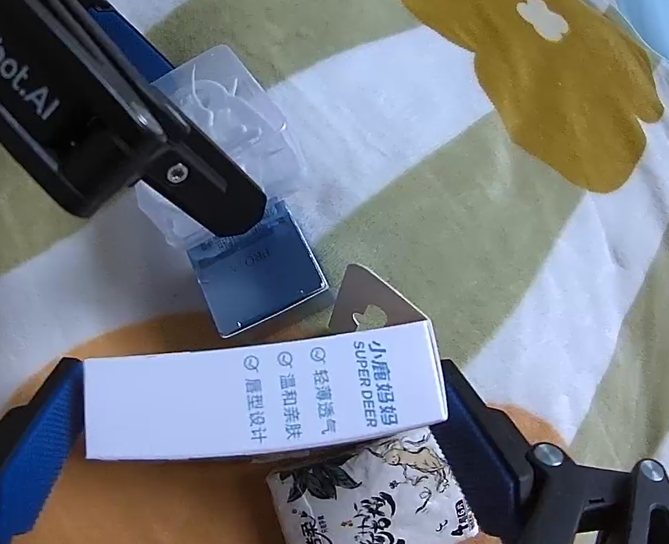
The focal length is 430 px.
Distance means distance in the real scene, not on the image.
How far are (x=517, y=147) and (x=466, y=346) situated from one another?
4.55 inches

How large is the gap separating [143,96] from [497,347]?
0.490 feet

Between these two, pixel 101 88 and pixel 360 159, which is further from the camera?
pixel 360 159

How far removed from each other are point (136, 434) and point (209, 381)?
0.068 ft

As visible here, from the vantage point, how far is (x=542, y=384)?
160 millimetres

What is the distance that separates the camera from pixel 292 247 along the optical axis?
0.431ft

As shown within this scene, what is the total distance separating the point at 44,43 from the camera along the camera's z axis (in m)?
0.05

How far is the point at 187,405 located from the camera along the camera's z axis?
86mm

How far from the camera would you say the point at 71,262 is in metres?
0.14

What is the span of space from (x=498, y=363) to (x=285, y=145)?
117 mm

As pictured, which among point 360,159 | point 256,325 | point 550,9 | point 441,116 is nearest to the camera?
point 256,325

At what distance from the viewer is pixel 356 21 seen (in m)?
0.20

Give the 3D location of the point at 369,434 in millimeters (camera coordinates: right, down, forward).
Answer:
(9, 35, 88)

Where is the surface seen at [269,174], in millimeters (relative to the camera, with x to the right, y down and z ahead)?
(-22, -33, 139)

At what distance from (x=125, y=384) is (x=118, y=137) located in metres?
0.06

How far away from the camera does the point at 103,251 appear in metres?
0.15

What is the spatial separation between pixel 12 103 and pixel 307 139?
0.13 metres

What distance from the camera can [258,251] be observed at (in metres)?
0.13

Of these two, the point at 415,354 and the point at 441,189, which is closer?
the point at 415,354

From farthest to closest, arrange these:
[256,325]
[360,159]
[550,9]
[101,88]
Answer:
1. [550,9]
2. [360,159]
3. [256,325]
4. [101,88]

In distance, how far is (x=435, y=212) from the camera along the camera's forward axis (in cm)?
17.1

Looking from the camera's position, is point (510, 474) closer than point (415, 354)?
Yes

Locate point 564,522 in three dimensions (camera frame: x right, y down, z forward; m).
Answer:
(0.043, 0.044, 0.057)
